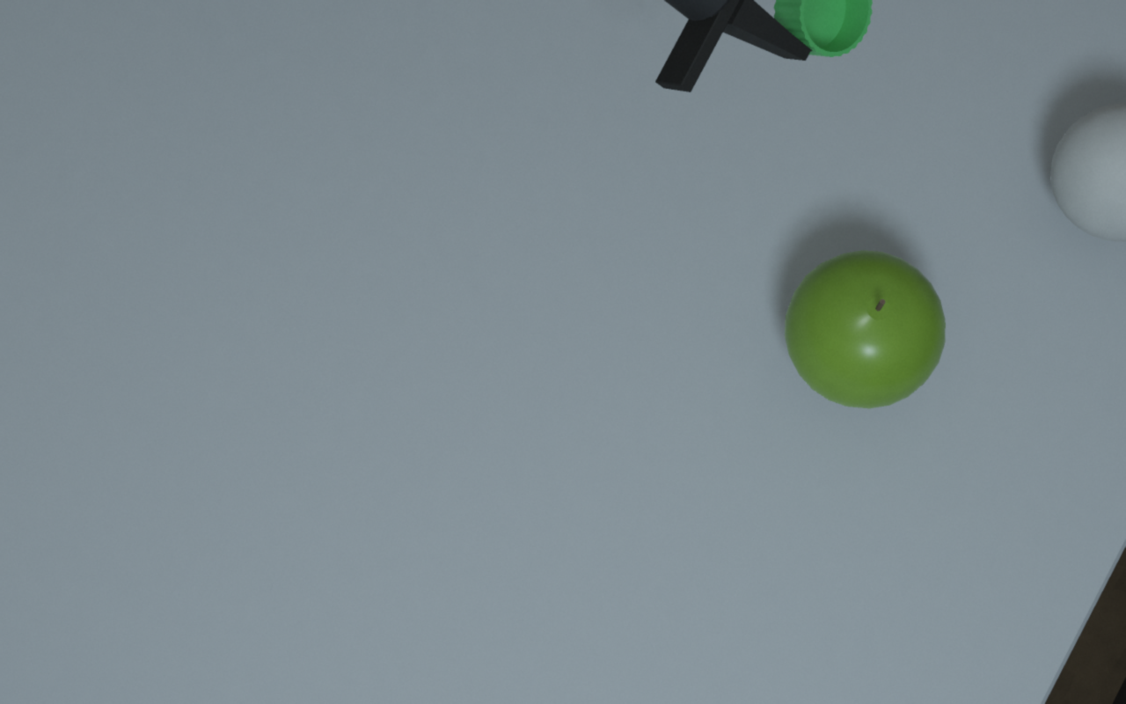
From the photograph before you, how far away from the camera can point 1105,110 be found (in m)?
0.739

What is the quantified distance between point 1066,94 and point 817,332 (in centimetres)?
21.1

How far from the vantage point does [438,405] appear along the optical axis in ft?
2.485

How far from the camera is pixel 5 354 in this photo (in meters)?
0.766

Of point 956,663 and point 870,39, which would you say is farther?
point 870,39

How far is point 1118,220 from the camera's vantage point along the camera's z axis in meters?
0.731

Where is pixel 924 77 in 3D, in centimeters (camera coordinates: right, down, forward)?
(18.6, -14.2, 80.1)

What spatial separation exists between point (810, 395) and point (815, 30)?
7.22 inches

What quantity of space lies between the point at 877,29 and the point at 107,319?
0.420 metres

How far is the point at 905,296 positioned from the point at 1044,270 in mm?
113

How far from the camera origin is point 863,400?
0.714 m

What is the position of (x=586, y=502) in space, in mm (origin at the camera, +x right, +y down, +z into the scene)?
(11, 72, 744)

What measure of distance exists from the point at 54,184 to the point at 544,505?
0.299 meters

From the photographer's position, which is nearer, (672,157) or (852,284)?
(852,284)

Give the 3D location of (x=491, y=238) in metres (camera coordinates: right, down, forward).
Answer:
(-0.036, -0.057, 0.780)

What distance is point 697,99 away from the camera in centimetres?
79.9

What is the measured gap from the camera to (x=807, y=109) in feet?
2.615

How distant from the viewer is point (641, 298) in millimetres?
771

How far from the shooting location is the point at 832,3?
669 millimetres

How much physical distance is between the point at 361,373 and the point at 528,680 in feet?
0.556

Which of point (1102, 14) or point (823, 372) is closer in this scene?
point (823, 372)
